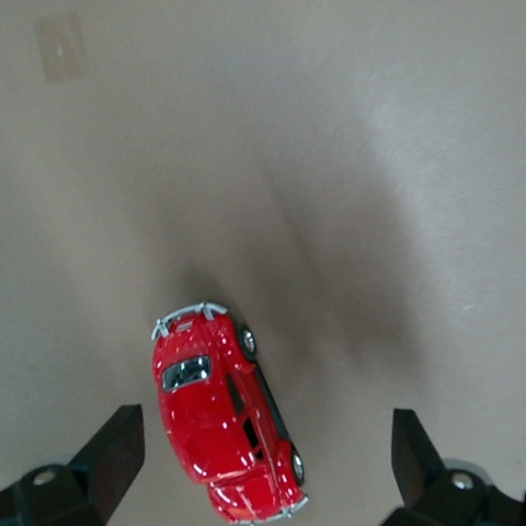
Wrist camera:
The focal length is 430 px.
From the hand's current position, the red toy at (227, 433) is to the left.
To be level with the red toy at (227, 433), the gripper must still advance 0.017 m.
